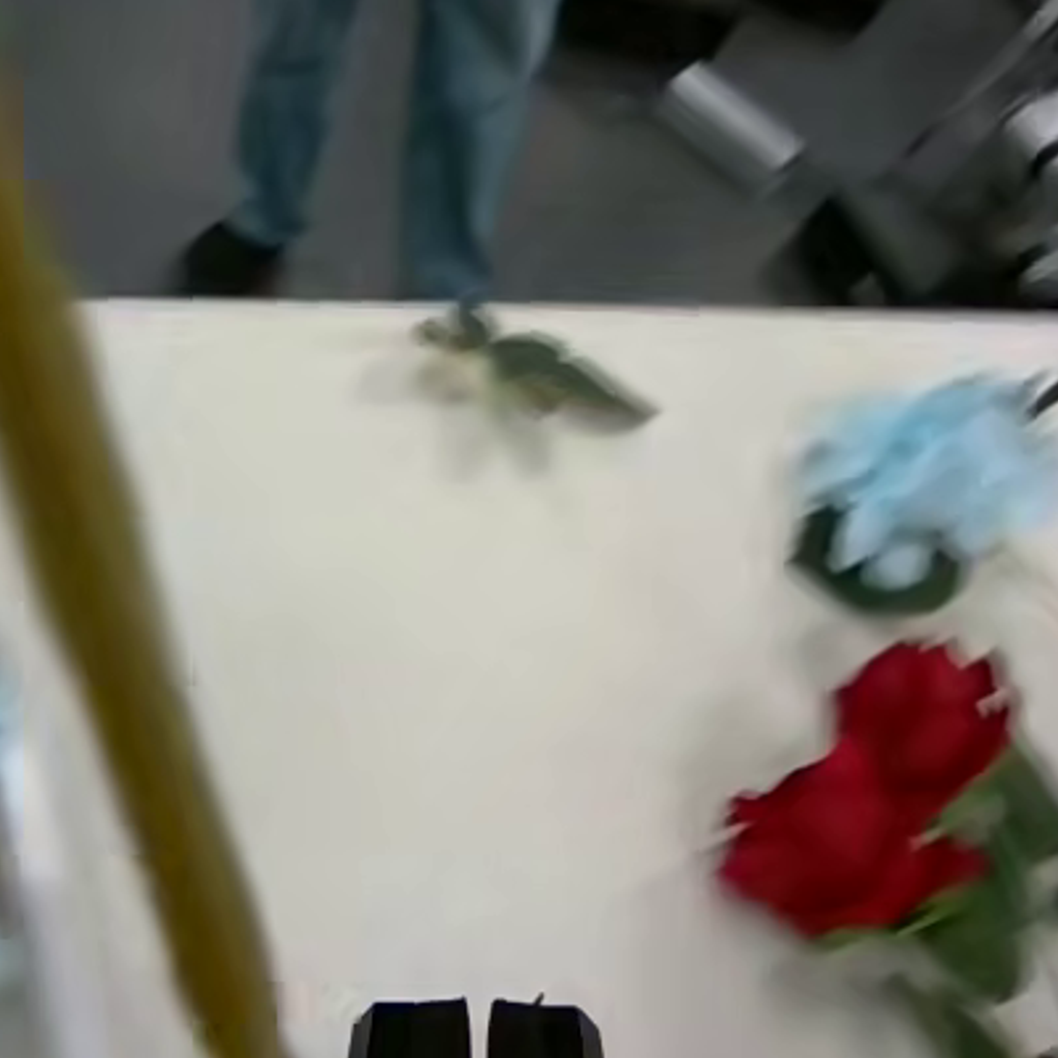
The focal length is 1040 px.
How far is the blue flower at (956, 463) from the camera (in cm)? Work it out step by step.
Actual span ~ 12.2 cm
Opposite edges: (841, 509), (1047, 427)
Apparent span = sqrt((1047 - 841)**2 + (509 - 427)**2) = 222 px
Distance from the camera = focal length * actual span / apparent span = 1040 * 12.2 / 222 = 57.2 cm
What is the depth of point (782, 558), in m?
0.55
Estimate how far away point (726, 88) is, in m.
2.70
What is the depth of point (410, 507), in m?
0.45
